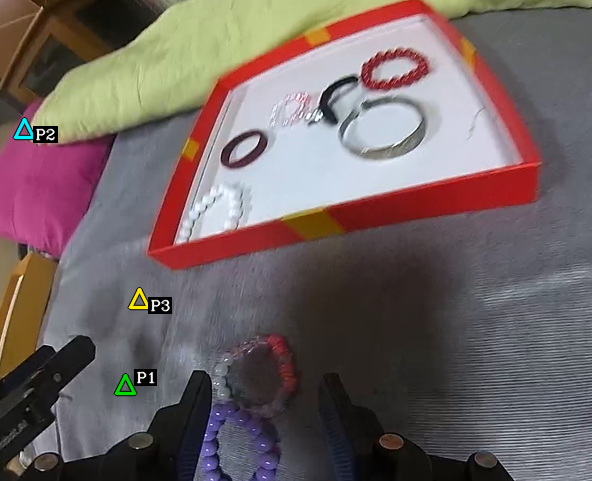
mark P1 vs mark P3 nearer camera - Mark P1.
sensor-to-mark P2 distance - 52 centimeters.
